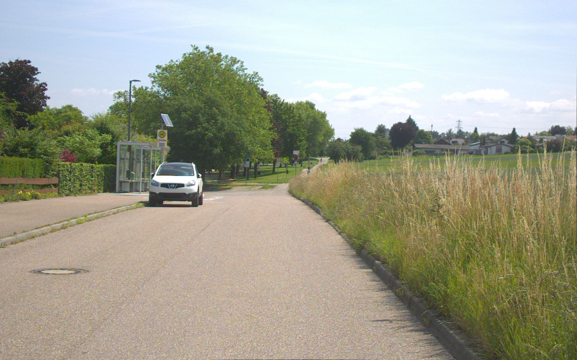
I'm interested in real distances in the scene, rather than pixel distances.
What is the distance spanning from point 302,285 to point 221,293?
1.32 m

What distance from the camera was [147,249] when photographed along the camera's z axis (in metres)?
17.8

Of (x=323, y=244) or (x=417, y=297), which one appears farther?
(x=323, y=244)

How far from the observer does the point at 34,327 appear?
9.42 meters

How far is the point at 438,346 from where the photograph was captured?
861 centimetres

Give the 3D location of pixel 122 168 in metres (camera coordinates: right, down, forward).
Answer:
(-8.51, -0.38, 53.31)

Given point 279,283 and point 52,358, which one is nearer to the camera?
point 52,358

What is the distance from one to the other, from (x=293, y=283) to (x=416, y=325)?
11.0 ft

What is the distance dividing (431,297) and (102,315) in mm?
3299

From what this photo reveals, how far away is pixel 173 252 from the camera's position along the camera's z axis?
17.3 m

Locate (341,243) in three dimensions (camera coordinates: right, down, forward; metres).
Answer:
(1.04, 1.27, 19.54)

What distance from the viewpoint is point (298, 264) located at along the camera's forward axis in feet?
50.4

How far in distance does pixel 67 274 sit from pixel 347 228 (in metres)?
10.0

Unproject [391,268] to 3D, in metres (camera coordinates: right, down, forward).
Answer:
(1.40, 1.22, 13.72)

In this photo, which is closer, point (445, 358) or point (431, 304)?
point (445, 358)

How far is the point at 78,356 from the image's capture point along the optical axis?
26.2ft

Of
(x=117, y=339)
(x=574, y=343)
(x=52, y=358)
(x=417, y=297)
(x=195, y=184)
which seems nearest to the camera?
(x=574, y=343)

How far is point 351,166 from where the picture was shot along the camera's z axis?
3326cm

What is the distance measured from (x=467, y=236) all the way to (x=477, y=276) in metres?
1.38

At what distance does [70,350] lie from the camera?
27.0 ft

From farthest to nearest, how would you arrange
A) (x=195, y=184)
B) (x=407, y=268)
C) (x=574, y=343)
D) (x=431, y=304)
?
(x=195, y=184) > (x=407, y=268) > (x=431, y=304) > (x=574, y=343)

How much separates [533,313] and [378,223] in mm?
9367

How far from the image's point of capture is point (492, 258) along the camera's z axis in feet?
28.6
